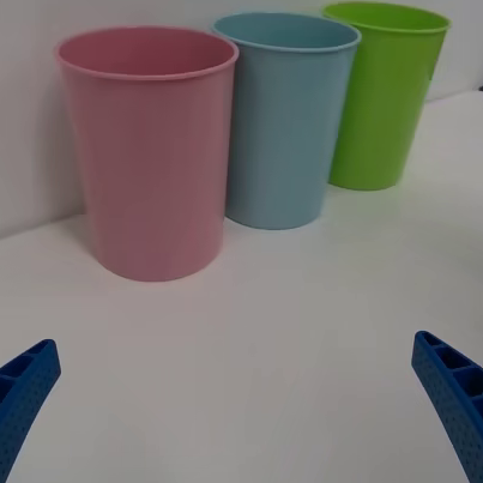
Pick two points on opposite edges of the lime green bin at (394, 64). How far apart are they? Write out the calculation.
Real size ≈ 26.0 cm
Edge pixels: (386, 4), (386, 187)
Apparent size = 187 - 4 = 183 px
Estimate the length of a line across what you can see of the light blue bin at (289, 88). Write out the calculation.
Real size ≈ 26.6 cm
Edge pixels: (287, 13), (287, 228)
Apparent size = 228 - 13 = 215 px
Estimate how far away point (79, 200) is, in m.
0.591
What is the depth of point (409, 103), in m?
0.607
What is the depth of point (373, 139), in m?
0.627
